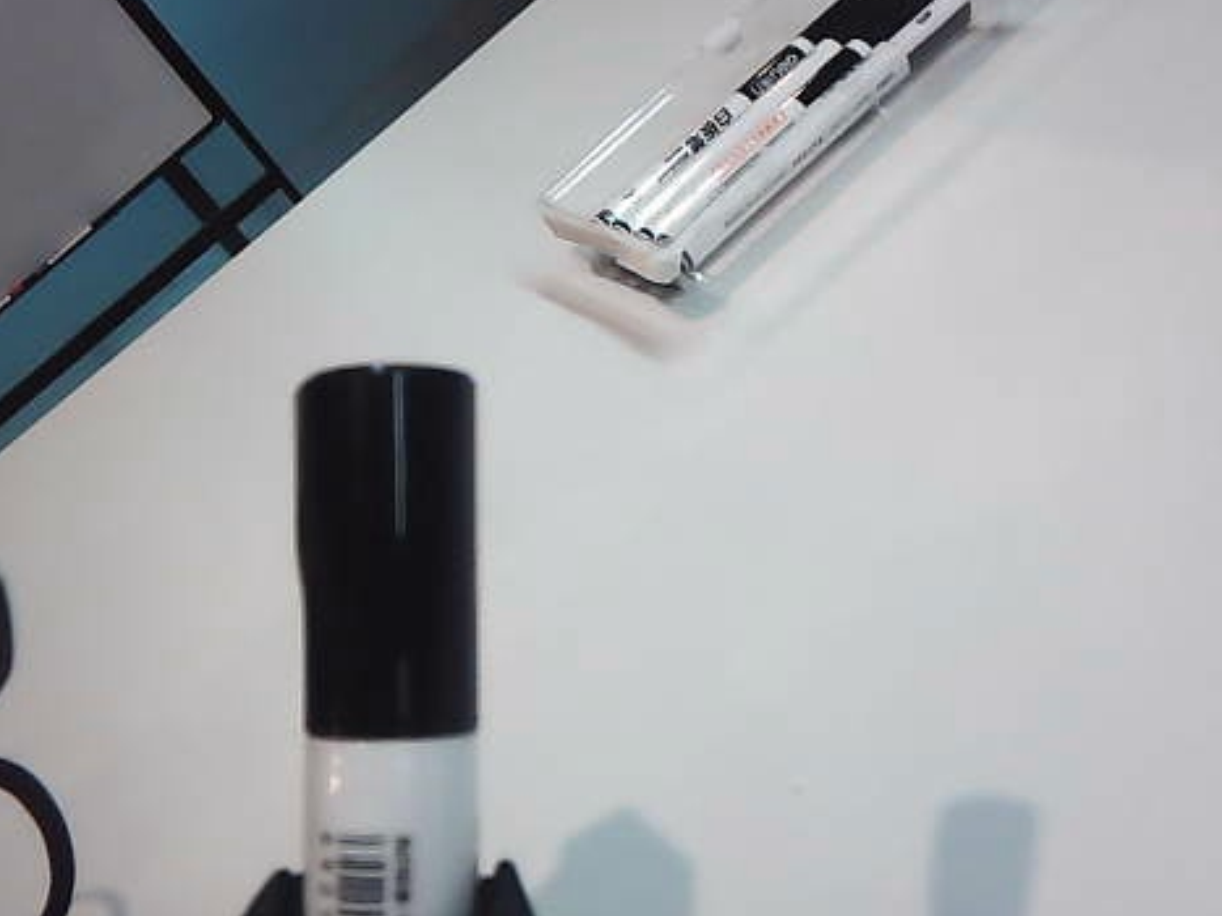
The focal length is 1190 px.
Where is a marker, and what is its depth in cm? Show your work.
Location: (385, 553)
Edge pixels: (308, 728), (475, 726)
Apparent span = sqrt((475 - 308)**2 + (728 - 726)**2) = 167 px
Physical span ~ 1.4 cm
Depth = focal length * physical span / apparent span = 1190 * 1.4 / 167 = 10.0 cm
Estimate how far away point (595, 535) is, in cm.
34.5
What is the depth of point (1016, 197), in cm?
34.5
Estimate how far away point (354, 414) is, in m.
0.101
